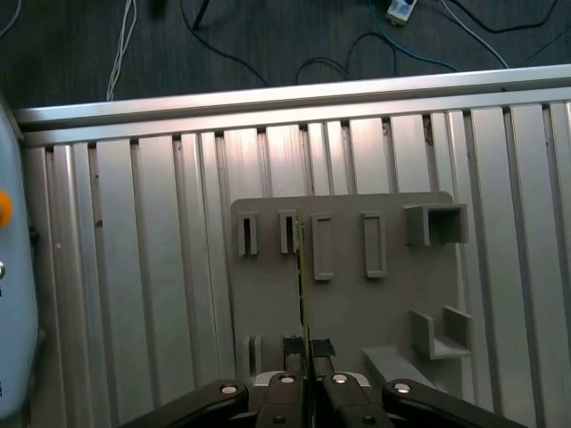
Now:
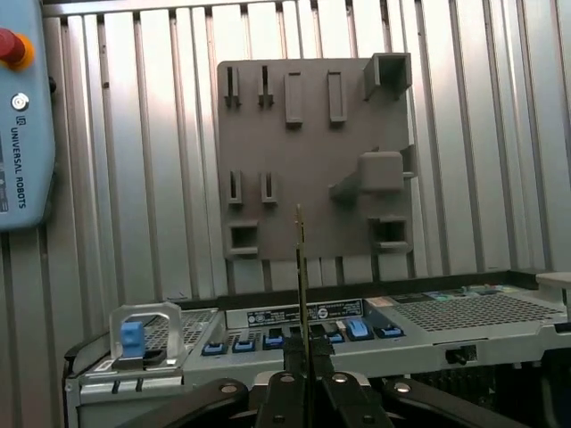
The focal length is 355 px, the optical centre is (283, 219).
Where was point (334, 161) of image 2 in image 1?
[370, 317]
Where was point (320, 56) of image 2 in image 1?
[353, 188]
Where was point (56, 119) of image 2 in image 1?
[41, 267]
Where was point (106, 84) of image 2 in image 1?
[99, 222]
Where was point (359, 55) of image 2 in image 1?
[399, 185]
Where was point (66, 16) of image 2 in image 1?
[52, 145]
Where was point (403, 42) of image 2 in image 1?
[451, 166]
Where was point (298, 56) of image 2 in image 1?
[327, 187]
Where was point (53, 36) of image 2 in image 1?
[36, 167]
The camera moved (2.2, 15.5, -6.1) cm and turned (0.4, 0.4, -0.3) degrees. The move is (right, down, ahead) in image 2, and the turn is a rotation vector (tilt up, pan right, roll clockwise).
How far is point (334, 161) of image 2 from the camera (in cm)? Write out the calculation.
Same point in image 1: (370, 317)
Lens distortion: small
With the camera's turn undone = (370, 317) rotated by (-0.4, -0.4, 0.3) degrees = (367, 320)
Parallax in y = 320 − 161 = 159 px
Pixels from centre = 320 − 219 = 101 px
Depth = (focal length × move down − pixels from centre × move ahead) / parallax = (355 × 15.5 − 101 × (-6.1)) / 159 = (5502.5 − (-616.1)) / 159 = 6118.6 / 159 = 38.5 cm
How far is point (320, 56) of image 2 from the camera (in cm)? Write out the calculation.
Same point in image 1: (353, 188)
Lens distortion: small
With the camera's turn undone = (353, 188) rotated by (-0.4, -0.4, 0.3) degrees = (351, 191)
Parallax in y = 191 − 56 = 135 px
Pixels from centre = 191 − 219 = -28 px
Depth = (focal length × move down − pixels from centre × move ahead) / parallax = (355 × 15.5 − (-28) × (-6.1)) / 135 = (5502.5 − 170.8) / 135 = 5331.7 / 135 = 39.5 cm
